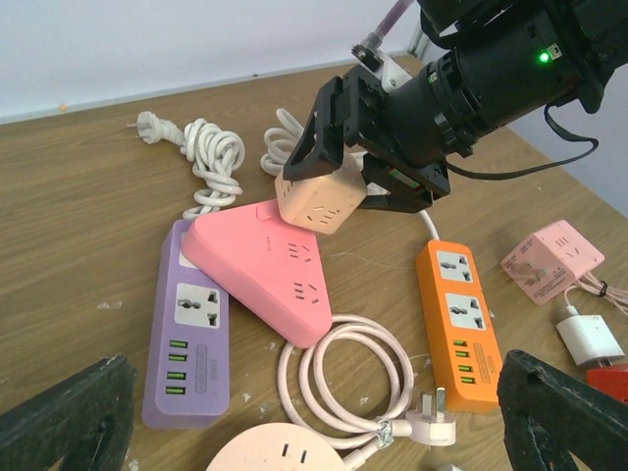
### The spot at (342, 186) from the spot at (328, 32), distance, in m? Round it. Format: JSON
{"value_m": 0.44}

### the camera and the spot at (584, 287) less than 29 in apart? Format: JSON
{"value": true}

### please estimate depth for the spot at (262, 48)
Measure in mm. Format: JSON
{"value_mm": 573}

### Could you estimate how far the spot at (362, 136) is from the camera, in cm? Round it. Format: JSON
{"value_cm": 24}

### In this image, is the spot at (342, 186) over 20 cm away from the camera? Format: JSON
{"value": true}

